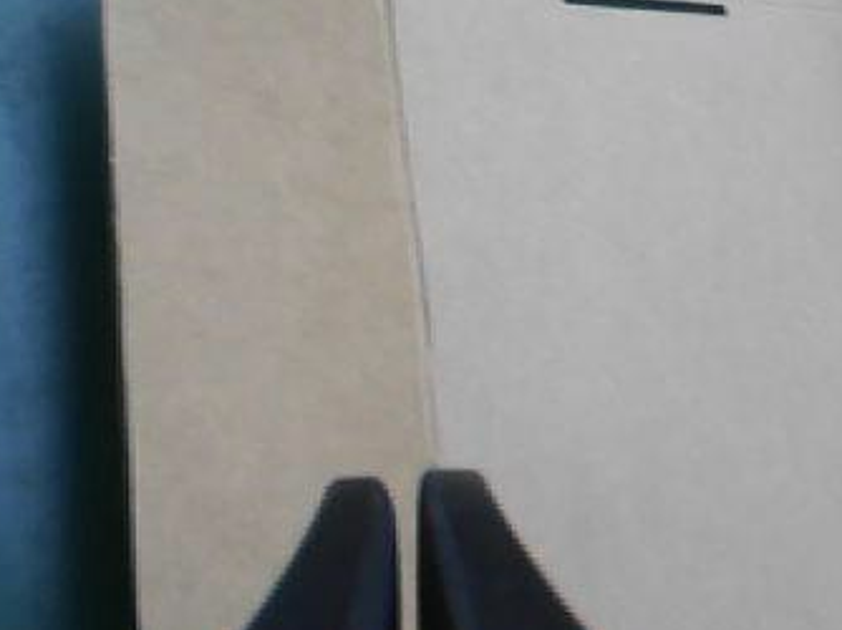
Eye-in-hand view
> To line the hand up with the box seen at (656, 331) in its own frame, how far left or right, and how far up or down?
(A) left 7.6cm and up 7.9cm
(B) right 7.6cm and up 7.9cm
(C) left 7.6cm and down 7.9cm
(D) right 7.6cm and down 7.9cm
(D) right 7.6cm and down 7.9cm
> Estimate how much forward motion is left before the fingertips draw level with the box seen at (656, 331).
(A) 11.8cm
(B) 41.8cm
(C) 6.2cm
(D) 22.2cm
(D) 22.2cm
